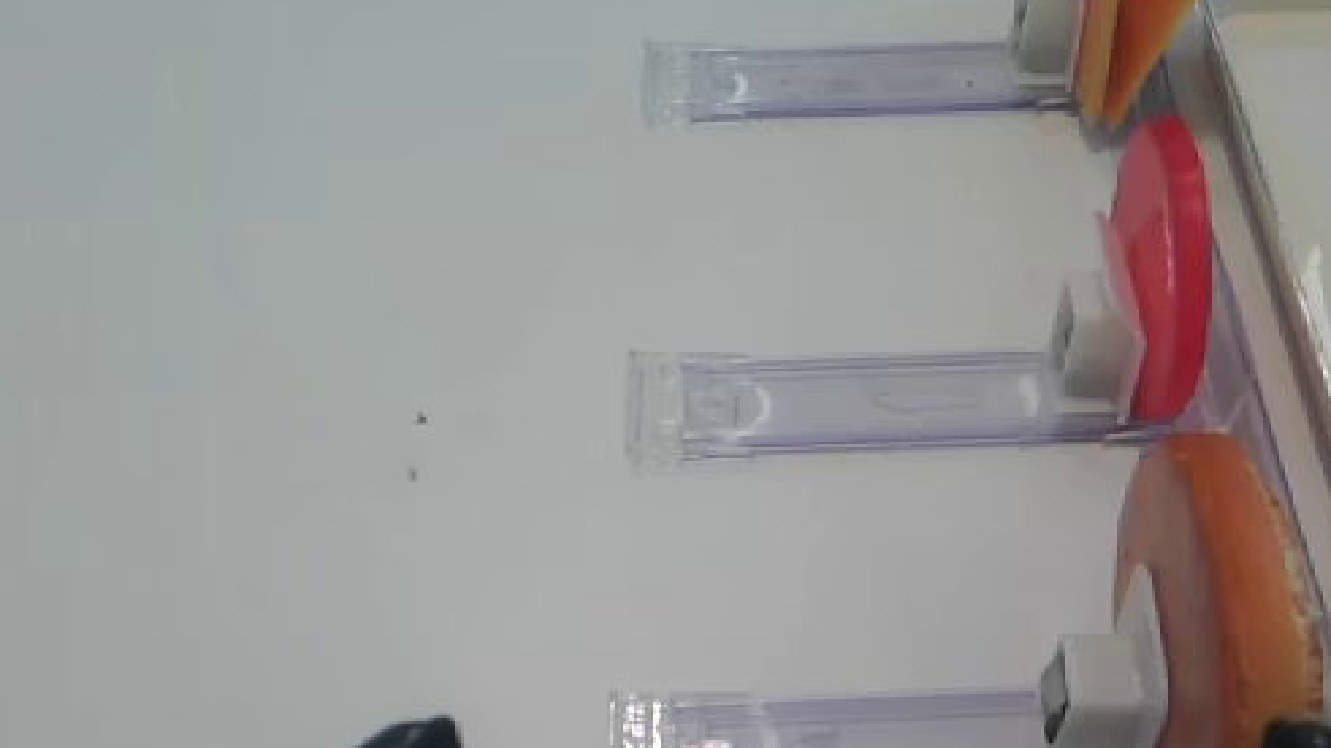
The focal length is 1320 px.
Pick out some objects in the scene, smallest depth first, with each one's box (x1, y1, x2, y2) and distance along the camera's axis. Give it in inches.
red toy tomato slice: [1106, 114, 1214, 423]; 13.6 in
clear plastic rail: [626, 352, 1133, 466]; 15.7 in
clear plastic rail: [642, 41, 1071, 125]; 19.1 in

